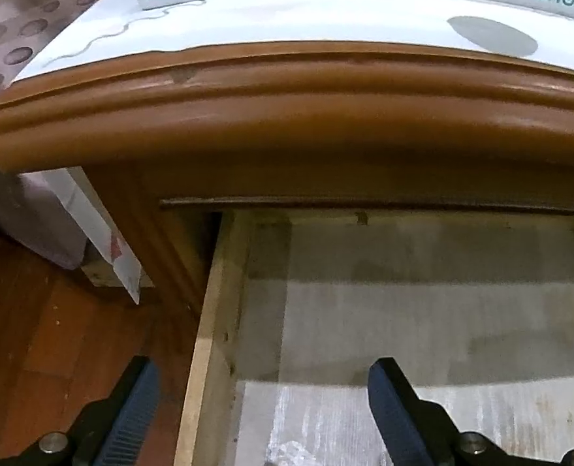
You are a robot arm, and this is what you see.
### What's the camera's distance to the pale wooden drawer at (211, 372)? A rough figure will do.
About 21 cm.

### which is deeper the surface at (568, 134) or the surface at (196, 314)
The surface at (196, 314).

### distance from camera to the surface at (174, 134)? A rough figure will do.
About 12 cm.

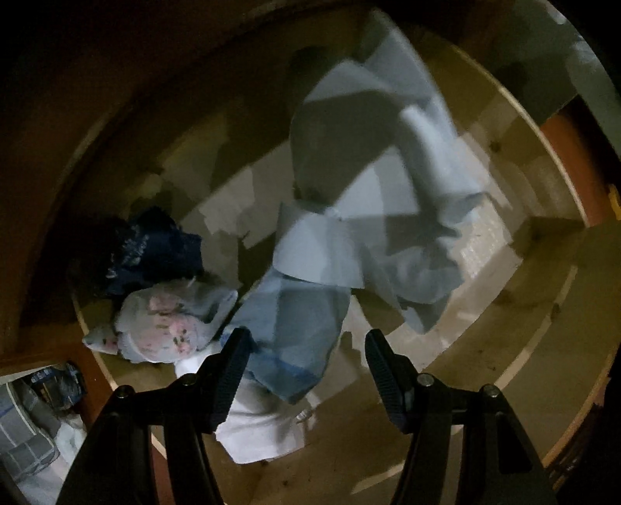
### What's the camera's distance to the drawer floor at (505, 272)? A rough figure will do.
About 16 cm.

### which is deeper the surface at (457, 383) or the surface at (479, 275)
The surface at (479, 275).

### distance from camera to the surface at (240, 417)? A rough figure will do.
About 12 cm.

